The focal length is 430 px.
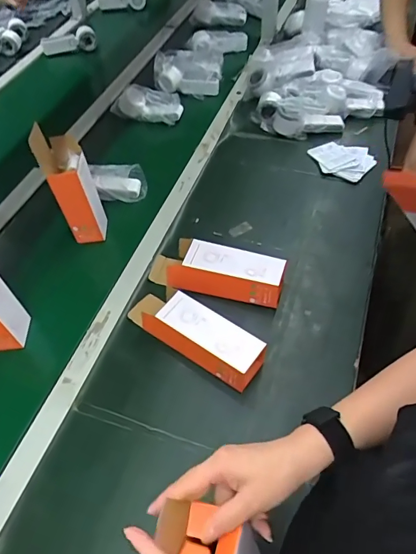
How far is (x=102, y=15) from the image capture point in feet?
4.980

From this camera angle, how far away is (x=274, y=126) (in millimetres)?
1046

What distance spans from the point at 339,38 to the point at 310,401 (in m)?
1.154

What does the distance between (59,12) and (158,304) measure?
133.1 cm

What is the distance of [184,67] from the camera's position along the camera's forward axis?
3.898ft

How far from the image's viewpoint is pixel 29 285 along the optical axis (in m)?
0.929

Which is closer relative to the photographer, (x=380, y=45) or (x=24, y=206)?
(x=24, y=206)

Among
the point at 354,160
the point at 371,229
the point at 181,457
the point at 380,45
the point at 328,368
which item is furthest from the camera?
the point at 380,45

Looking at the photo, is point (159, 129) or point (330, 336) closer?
point (330, 336)

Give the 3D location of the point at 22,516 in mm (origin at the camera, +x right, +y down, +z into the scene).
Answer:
(-252, 326, 580)

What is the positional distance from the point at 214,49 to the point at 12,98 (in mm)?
955

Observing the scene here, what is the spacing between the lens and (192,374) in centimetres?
67.4

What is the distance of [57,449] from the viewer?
629 millimetres

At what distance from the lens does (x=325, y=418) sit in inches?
15.25

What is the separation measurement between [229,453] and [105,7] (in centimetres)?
162.4

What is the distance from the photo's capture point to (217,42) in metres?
1.263

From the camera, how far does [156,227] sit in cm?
89.4

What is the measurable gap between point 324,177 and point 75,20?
1.051 metres

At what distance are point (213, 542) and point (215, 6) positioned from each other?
1.535 metres

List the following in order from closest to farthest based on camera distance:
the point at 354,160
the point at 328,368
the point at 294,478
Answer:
the point at 294,478
the point at 328,368
the point at 354,160

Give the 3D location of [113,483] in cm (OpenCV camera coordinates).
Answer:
(-13.6, 29.7, 61.4)

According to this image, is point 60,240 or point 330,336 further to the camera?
point 60,240

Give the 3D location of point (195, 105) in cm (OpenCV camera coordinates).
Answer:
(-3.5, -47.4, 117.7)
